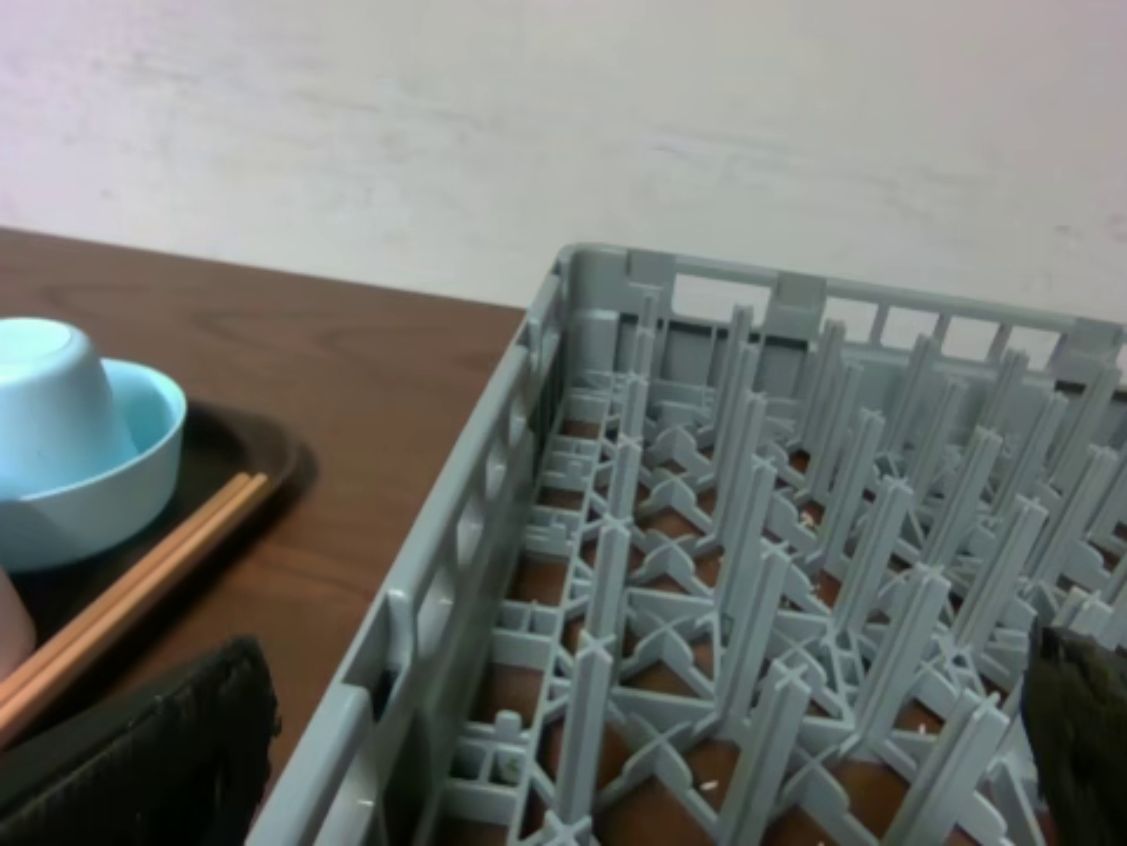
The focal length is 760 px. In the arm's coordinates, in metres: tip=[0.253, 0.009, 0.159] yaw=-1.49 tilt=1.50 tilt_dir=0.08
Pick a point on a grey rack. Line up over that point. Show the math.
Grey rack: pixel (677, 649)
Going straight down, the gripper lands: below the image
Gap right in the image: about 0.031 m
Gap up in the image: about 0.154 m
Image right, in the arm's axes = (cos(yaw), sin(yaw)) = (cos(-1.49), sin(-1.49)) = (0.081, -0.997)
Image up, in the arm's axes = (-sin(yaw), cos(yaw)) = (0.997, 0.081)
Move = gap right * image right + gap up * image up = 0.031 * (0.081, -0.997) + 0.154 * (0.997, 0.081) = (0.156, -0.018) m
Target = tip + move = (0.253, 0.009) + (0.156, -0.018) = (0.409, -0.009) m
Length of the move = sqrt(0.156^2 + (-0.018)^2) = 0.157 m
Lined up already (within 0.02 m)? 0.157 >= 0.02, so no
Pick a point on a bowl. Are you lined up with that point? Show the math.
Bowl: pixel (52, 527)
Going straight down, the gripper lands: below the image
Gap right in the image: about -0.219 m
Gap up in the image: about 0.172 m
Image right, in the arm's axes = (cos(yaw), sin(yaw)) = (cos(-1.49), sin(-1.49)) = (0.081, -0.997)
Image up, in the arm's axes = (-sin(yaw), cos(yaw)) = (0.997, 0.081)
Move = gap right * image right + gap up * image up = -0.219 * (0.081, -0.997) + 0.172 * (0.997, 0.081) = (0.154, 0.232) m
Target = tip + move = (0.253, 0.009) + (0.154, 0.232) = (0.407, 0.241) m
Length of the move = sqrt(0.154^2 + 0.232^2) = 0.278 m
Lined up (within 0.02 m)? 0.278 >= 0.02, so no
